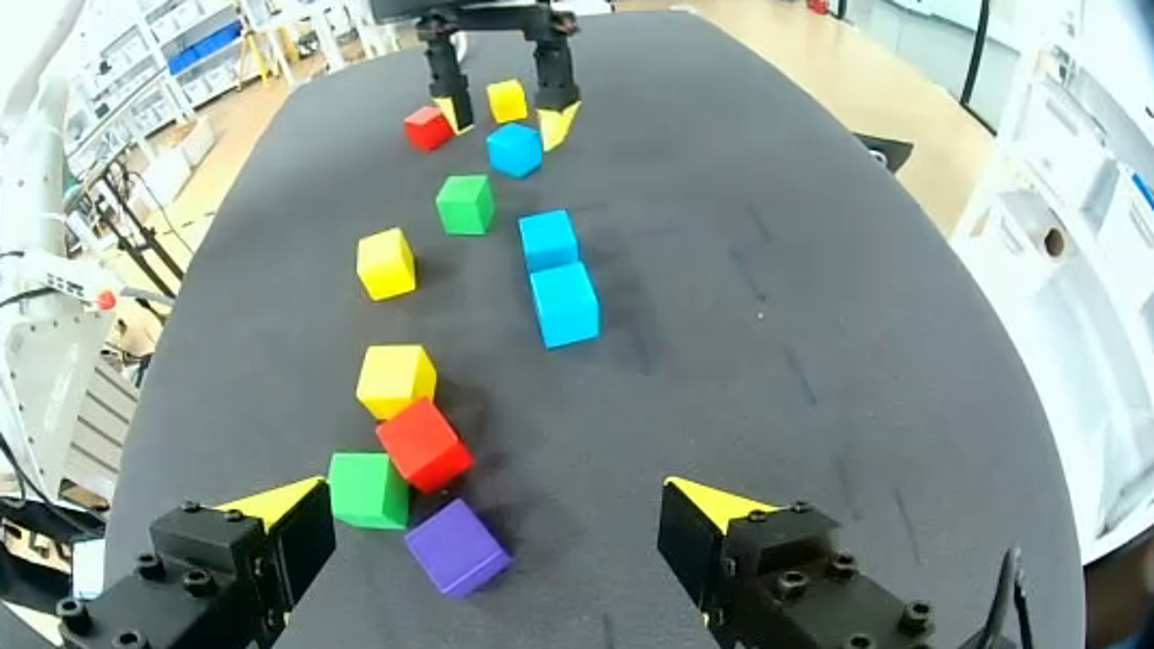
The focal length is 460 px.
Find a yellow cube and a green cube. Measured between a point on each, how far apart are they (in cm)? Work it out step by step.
Yellow cube: pixel (385, 267), depth ~ 27.2 cm
Green cube: pixel (463, 200), depth ~ 29.2 cm
Offset in the image plane ~ 6.5 cm
Depth offset = 29.2 - 27.2 = 2.0 cm
Total distance = sqrt(offset in the image plane**2 + depth offset**2) = sqrt(6.5**2 + 2.0**2) = 6.8 cm
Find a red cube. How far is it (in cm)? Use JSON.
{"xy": [420, 439], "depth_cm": 19.4}
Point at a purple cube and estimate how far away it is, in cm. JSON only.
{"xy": [452, 544], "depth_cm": 16.4}
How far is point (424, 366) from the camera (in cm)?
22.9
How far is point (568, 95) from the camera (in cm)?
27.6
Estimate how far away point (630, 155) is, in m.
0.342
